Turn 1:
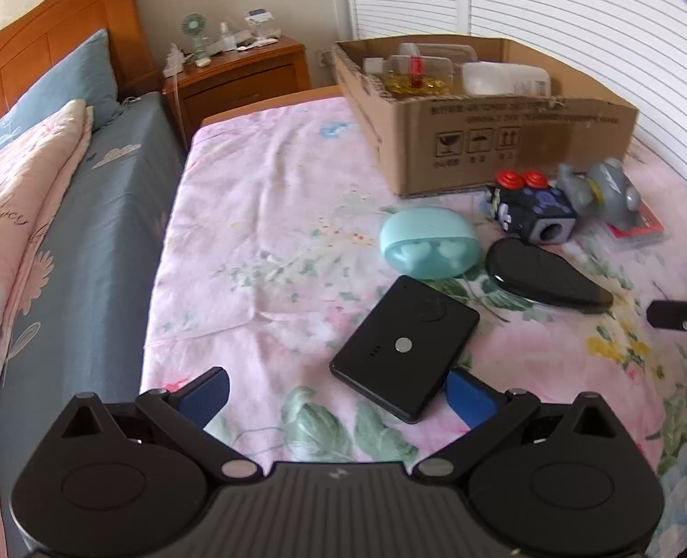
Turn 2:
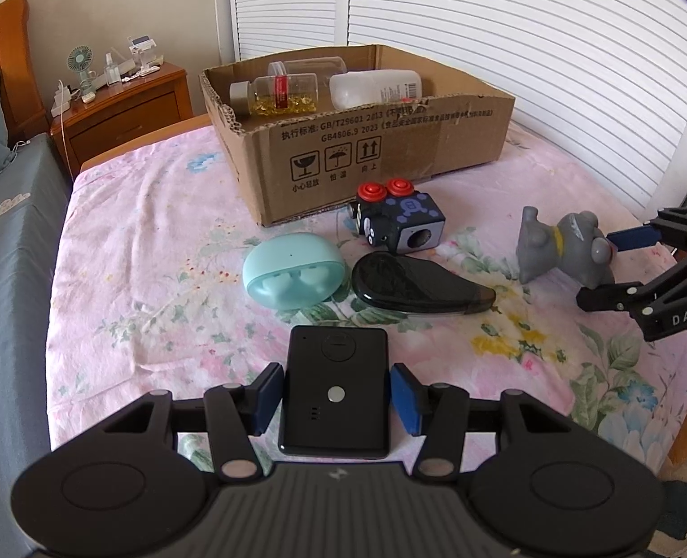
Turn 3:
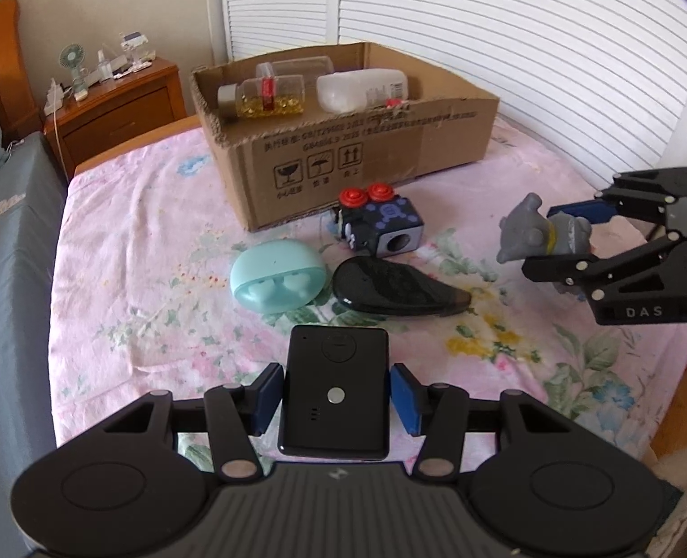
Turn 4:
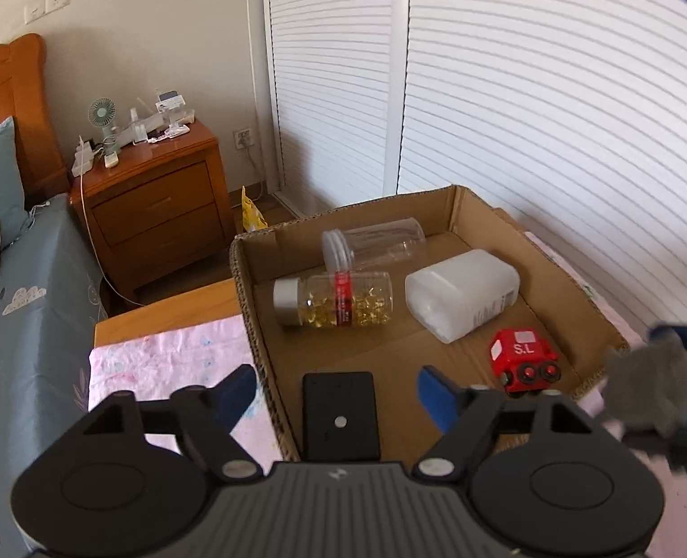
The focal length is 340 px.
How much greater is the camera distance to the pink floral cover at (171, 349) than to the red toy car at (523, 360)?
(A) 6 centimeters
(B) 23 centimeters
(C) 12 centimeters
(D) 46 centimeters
(A)
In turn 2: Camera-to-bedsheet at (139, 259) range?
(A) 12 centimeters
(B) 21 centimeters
(B)
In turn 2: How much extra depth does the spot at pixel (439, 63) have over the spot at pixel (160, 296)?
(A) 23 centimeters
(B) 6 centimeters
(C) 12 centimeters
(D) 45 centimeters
(C)
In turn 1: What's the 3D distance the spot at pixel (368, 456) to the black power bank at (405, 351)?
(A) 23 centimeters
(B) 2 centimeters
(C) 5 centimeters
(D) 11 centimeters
(C)
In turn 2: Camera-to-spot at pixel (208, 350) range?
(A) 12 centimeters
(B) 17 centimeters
(B)
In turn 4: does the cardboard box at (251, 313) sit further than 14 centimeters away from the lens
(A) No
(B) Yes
(B)
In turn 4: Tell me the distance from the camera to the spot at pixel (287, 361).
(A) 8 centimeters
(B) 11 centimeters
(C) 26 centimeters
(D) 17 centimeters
(C)
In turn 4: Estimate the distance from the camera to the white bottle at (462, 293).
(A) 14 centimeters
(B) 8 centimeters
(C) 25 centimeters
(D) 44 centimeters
(C)
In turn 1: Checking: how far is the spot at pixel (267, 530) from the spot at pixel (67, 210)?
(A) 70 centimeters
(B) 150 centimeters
(A)
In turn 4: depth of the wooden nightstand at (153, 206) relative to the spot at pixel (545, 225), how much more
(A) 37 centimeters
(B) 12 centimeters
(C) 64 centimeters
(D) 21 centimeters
(A)
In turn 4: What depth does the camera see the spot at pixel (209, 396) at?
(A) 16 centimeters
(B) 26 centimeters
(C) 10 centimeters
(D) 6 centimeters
(C)
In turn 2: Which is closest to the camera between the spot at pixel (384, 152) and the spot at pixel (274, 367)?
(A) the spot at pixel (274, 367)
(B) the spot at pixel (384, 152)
(A)
